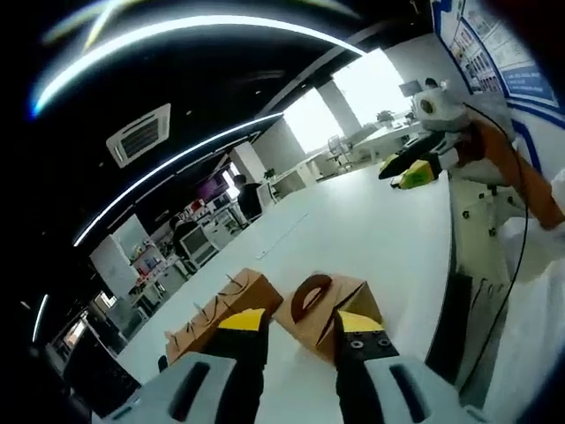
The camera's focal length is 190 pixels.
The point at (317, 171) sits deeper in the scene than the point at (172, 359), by 4.66 m.
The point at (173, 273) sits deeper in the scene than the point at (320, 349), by 2.39 m.
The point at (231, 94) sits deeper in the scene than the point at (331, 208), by 2.06 m.
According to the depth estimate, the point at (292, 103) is 4.62 m from the camera.
